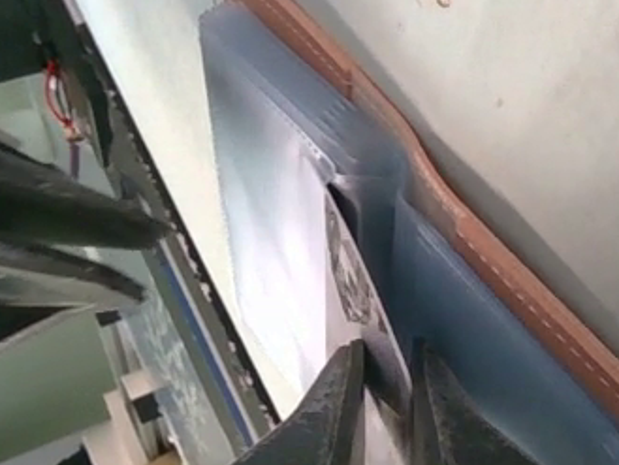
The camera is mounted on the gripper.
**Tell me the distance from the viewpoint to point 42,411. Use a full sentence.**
The distance from the camera to point 42,411 is 2.102m.

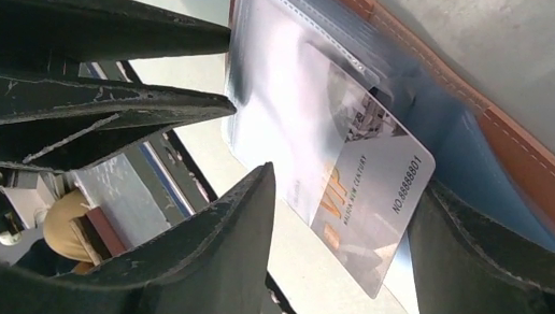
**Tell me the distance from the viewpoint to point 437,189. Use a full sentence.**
The distance from the camera to point 437,189 is 0.116m.

